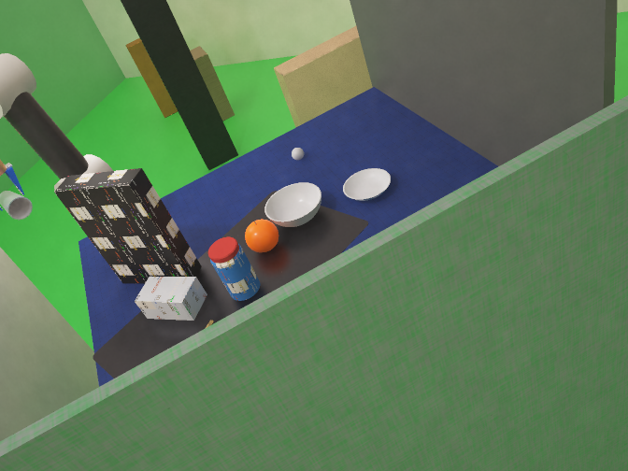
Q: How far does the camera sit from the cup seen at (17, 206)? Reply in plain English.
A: Around 165 centimetres.
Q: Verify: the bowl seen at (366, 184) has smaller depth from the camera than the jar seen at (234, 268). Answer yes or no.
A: no
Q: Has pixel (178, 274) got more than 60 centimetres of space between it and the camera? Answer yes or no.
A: yes
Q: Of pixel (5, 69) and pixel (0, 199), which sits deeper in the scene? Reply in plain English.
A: That's pixel (0, 199).
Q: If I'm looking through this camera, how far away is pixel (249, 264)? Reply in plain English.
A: Its depth is about 118 centimetres.
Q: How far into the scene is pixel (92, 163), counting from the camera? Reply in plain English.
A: Looks like 137 centimetres.
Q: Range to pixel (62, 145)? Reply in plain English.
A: Depth: 130 centimetres.
